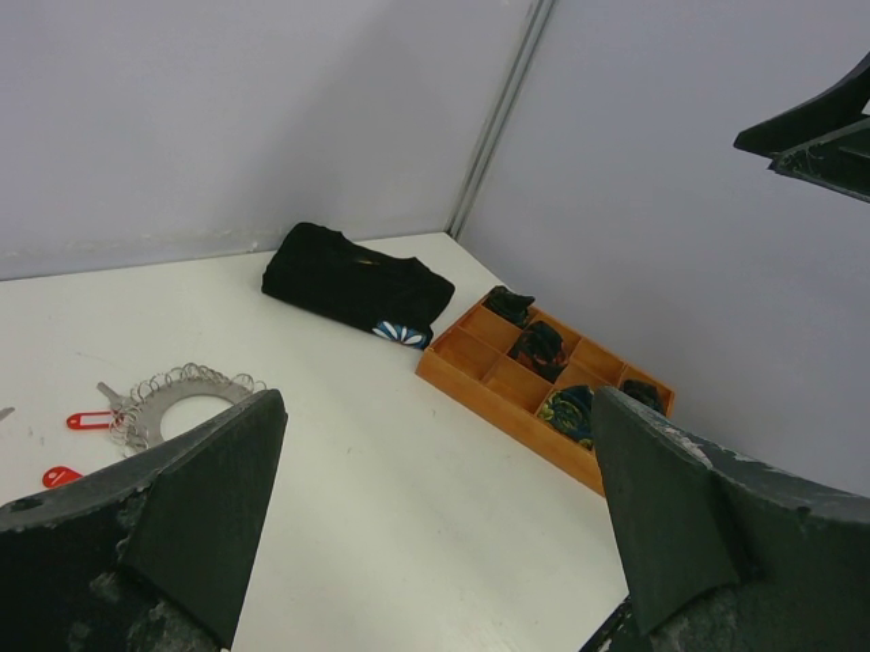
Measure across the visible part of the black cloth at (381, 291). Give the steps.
Real size ≈ 27.1 cm
Edge pixels: (275, 254), (440, 312)
Size in the image = √((440 − 275)² + (312 − 254)²) = 175 px
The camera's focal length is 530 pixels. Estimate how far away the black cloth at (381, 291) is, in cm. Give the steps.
Distance from the camera = focal length × real size / size in the image = 530 × 27.1 / 175 = 82.1 cm
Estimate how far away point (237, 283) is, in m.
0.769
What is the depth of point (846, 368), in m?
0.730
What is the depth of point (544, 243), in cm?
102.9
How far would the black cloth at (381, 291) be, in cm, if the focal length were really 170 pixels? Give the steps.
Distance from the camera = focal length × real size / size in the image = 170 × 27.1 / 175 = 26.3 cm
